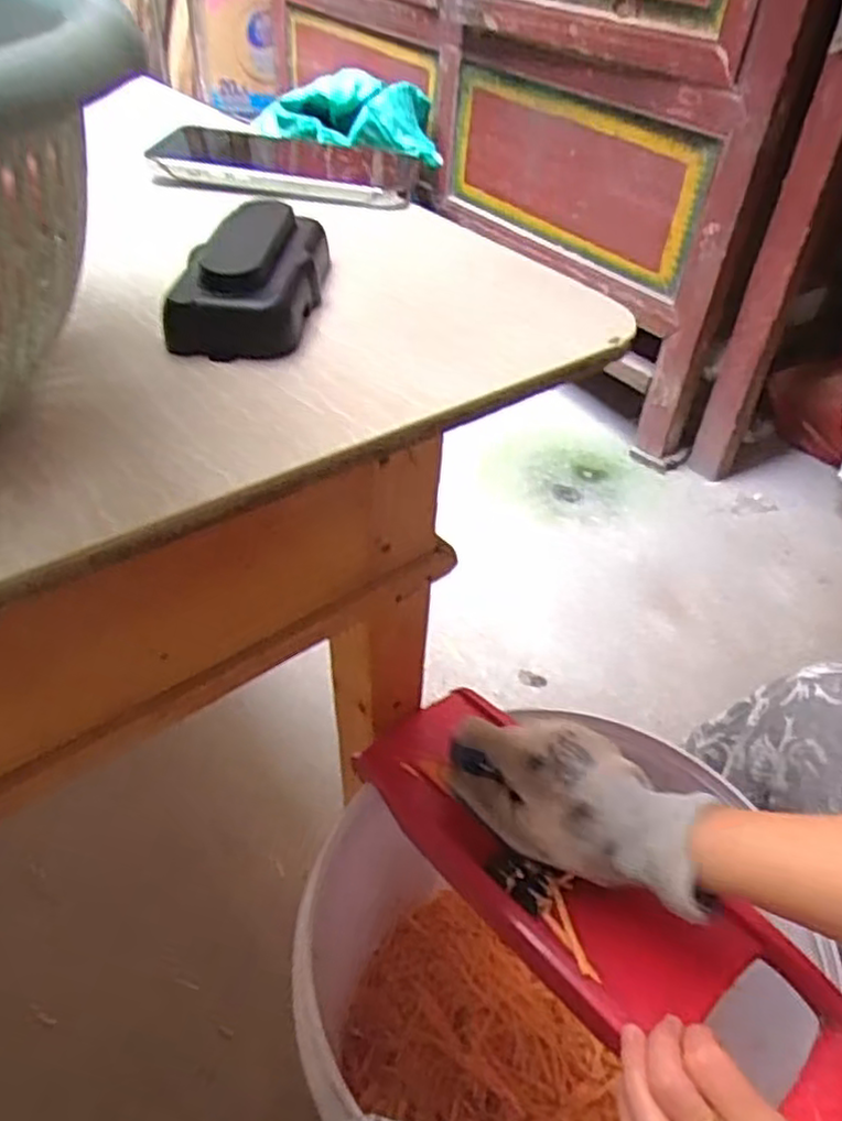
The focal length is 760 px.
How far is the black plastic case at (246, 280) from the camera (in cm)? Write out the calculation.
Edge pixels: (164, 299), (323, 299)
True size ~ 6.4 cm
Apparent size = 323 - 164 = 159 px
Depth = focal length * true size / apparent size = 760 * 6.4 / 159 = 30.6 cm
